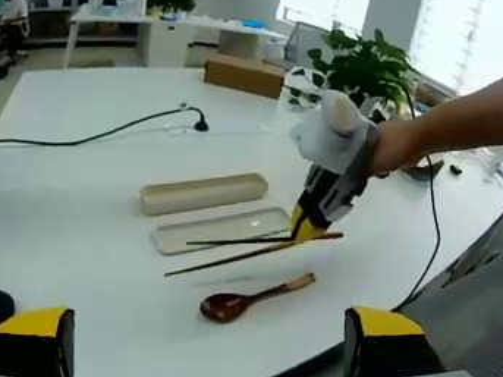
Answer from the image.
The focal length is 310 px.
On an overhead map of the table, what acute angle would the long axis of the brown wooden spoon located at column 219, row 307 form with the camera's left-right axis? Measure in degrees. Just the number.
26
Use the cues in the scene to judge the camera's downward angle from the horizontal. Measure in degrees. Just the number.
34
